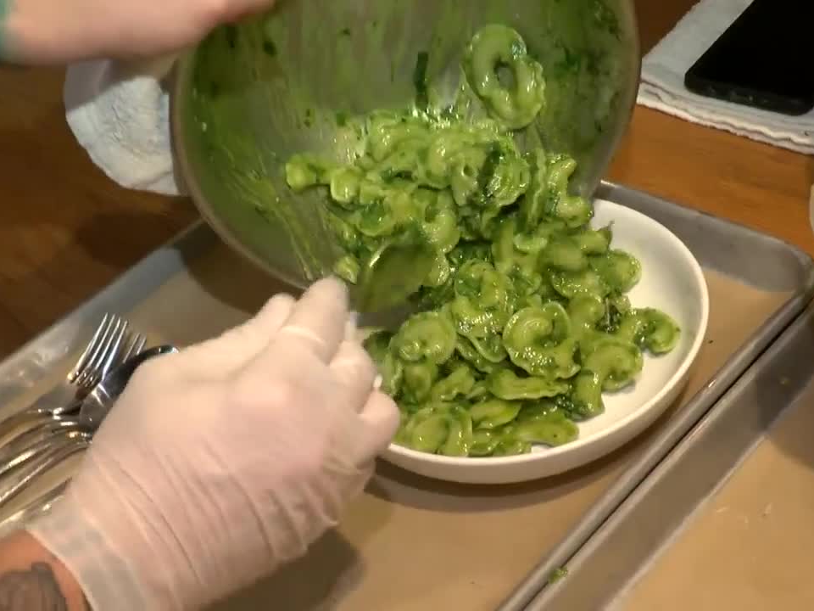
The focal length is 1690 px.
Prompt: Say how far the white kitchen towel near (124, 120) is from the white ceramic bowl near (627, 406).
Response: 12.4 inches

